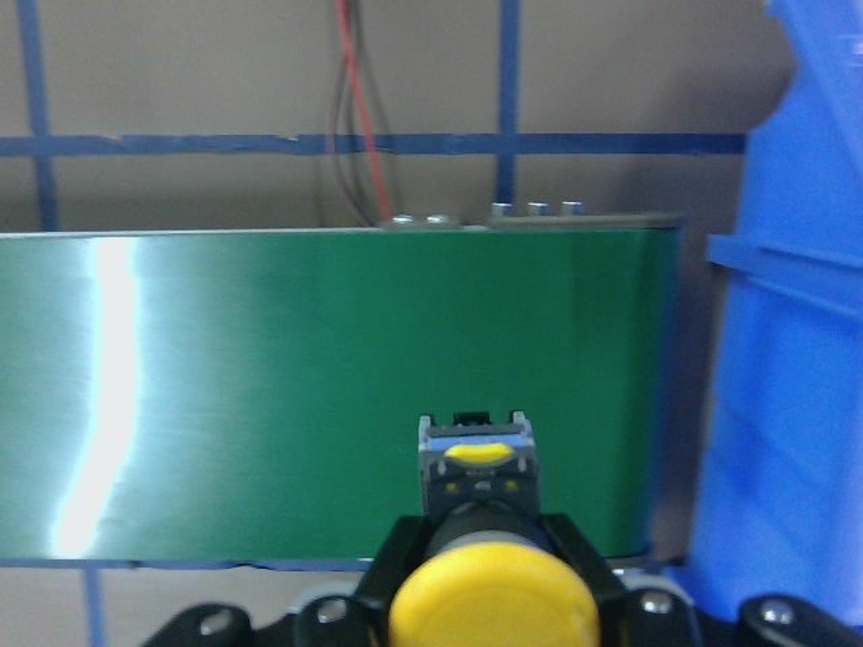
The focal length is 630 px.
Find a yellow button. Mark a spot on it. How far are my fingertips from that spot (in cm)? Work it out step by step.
Where the fingertips would meet: at (480, 549), depth ≈ 16.0 cm
Yellow button: at (475, 454), depth ≈ 15.4 cm
Forward = object depth - fingertip depth = 15.4 - 16.0 = -0.6 cm
Right of the fingertips ≈ -0.2 cm
Down from the fingertips ≈ -2.5 cm
Total distance = sqrt(forward^2 + right^2 + down^2) = sqrt((-0.6)^2 + (-0.2)^2 + (-2.5)^2) = 2.6 cm
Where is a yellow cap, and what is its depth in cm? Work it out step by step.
Position in the image: (495, 593)
Edge pixels: (397, 594), (589, 594)
Size in the image = 589 - 397 = 192 px
Actual size ≈ 3.4 cm
Depth = focal length * actual size / size in the image = 630 * 3.4 / 192 = 11.2 cm
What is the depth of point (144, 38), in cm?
30.5
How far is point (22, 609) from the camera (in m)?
0.385
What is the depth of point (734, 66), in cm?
30.2
